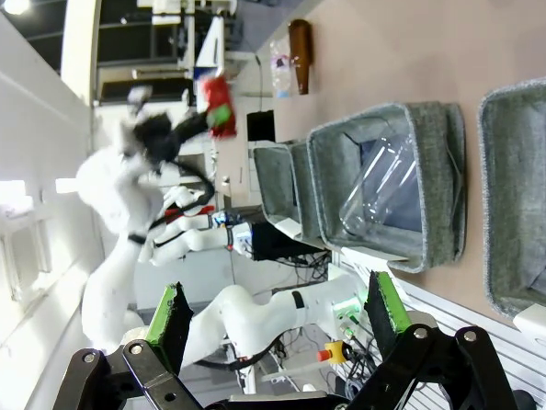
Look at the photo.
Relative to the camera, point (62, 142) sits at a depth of 3.440 metres.
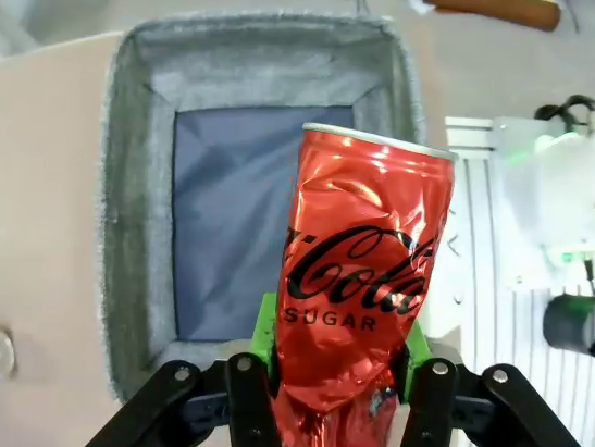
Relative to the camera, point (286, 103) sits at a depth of 0.349 metres.
